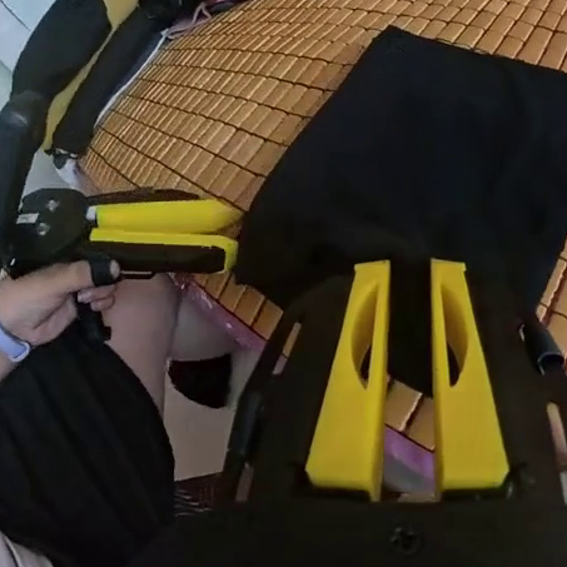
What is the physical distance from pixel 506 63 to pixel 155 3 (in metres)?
0.54

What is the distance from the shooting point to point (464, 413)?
0.06 meters

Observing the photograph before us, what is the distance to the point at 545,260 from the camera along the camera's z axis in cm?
16.7

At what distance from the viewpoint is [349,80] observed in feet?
0.95

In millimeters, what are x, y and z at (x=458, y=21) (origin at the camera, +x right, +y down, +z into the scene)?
(158, -272, 268)

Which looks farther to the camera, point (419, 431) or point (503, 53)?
point (503, 53)

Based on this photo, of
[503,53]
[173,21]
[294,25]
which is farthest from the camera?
[173,21]

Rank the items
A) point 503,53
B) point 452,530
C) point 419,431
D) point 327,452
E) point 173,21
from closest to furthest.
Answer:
point 452,530
point 327,452
point 419,431
point 503,53
point 173,21

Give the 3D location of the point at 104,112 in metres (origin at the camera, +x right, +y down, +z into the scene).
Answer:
(-0.346, -0.291, 0.580)

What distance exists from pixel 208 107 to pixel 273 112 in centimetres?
11.0

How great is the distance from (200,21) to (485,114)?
552 millimetres

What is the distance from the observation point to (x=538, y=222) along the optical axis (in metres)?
0.18

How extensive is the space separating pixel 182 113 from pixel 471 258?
1.296 feet

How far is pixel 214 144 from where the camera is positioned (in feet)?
1.18

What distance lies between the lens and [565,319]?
0.510 feet

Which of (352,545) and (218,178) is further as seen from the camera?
(218,178)

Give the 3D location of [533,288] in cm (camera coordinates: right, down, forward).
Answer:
(14.2, 0.5, 16.7)

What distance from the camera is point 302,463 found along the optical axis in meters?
0.06

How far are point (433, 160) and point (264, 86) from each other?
225 mm

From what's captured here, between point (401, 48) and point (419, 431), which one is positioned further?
point (401, 48)

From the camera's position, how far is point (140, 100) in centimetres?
51.7

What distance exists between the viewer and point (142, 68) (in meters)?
0.58

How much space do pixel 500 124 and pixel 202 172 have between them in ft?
0.92
